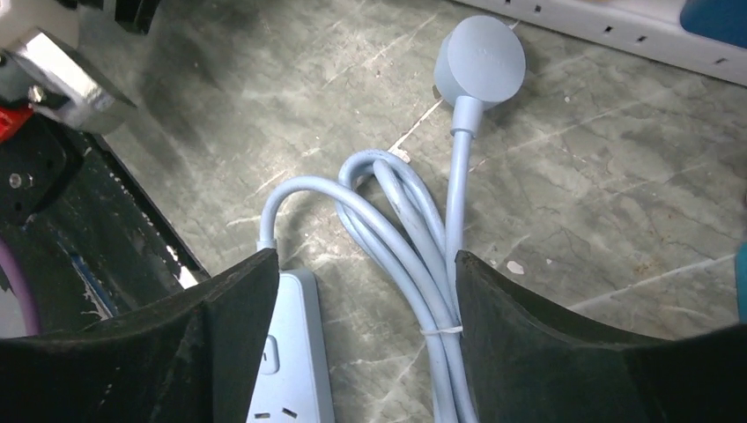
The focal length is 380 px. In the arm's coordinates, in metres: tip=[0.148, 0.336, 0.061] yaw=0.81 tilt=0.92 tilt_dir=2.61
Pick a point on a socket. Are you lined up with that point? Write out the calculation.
Socket: pixel (292, 398)
Going straight down, the gripper lands at: (385, 251)
Error right in the picture ~ -0.046 m
Error up in the picture ~ -0.072 m
Picture right, in the arm's axes = (cos(yaw), sin(yaw)) = (cos(0.81), sin(0.81)) = (0.689, 0.724)
Picture up, in the arm's axes = (-sin(yaw), cos(yaw)) = (-0.724, 0.689)
Move = error right * picture right + error up * picture up = -0.046 * (0.689, 0.724) + (-0.072) * (-0.724, 0.689) = (0.020, -0.083) m
Target = tip + move = (0.148, 0.336) + (0.020, -0.083) = (0.168, 0.253) m
Distance to move = sqrt(0.020**2 + (-0.083)**2) = 0.085 m
Lined up (within 0.02 m)? 0.085 >= 0.02, so no
